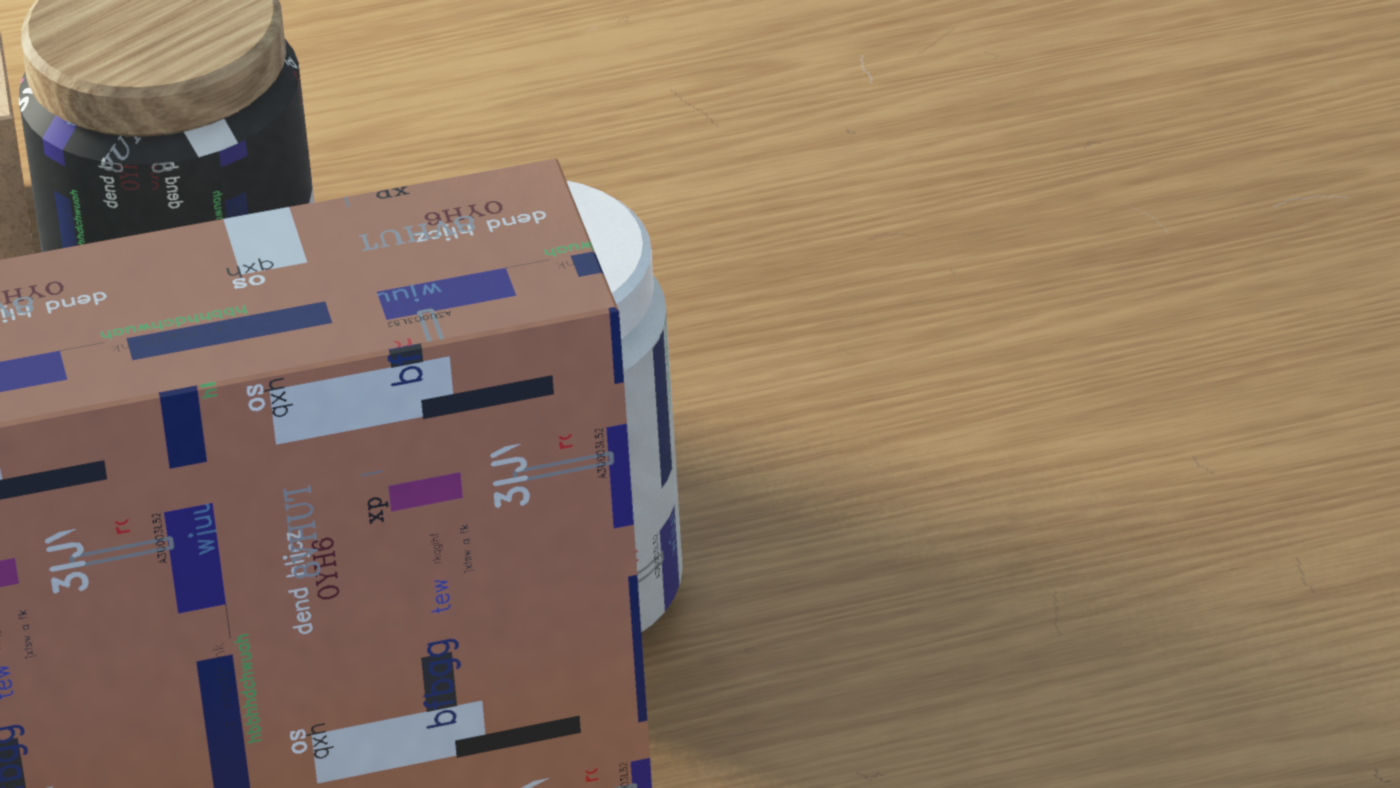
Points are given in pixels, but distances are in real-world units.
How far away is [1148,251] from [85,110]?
30.6 centimetres

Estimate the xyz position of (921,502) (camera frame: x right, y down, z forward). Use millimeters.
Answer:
(57, 28, 1350)

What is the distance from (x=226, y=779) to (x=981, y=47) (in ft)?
1.446

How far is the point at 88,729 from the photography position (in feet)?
3.740

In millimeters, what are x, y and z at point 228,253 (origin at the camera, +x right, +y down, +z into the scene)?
(-101, -30, 1129)

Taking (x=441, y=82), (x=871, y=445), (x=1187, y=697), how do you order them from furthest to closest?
(x=441, y=82), (x=871, y=445), (x=1187, y=697)

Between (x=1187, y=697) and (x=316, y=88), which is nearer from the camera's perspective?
(x=1187, y=697)

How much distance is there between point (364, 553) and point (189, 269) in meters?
0.072

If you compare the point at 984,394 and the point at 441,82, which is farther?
the point at 441,82

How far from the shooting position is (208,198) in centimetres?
131.4

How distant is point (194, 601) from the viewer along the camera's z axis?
1126 millimetres

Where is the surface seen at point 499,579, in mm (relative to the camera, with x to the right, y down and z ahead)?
(-44, 40, 1143)

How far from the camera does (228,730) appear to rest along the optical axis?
1.150 m

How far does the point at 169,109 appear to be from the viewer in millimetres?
1298

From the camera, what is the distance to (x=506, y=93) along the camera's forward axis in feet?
4.938

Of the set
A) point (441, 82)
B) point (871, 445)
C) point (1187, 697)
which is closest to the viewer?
point (1187, 697)

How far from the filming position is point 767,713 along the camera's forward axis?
128.9 centimetres

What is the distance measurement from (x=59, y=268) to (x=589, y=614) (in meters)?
0.139

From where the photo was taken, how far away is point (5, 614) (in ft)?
3.659

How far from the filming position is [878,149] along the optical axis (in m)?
1.475

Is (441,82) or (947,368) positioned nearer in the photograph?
(947,368)

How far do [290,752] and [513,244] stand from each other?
126mm

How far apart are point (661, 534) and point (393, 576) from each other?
0.171m
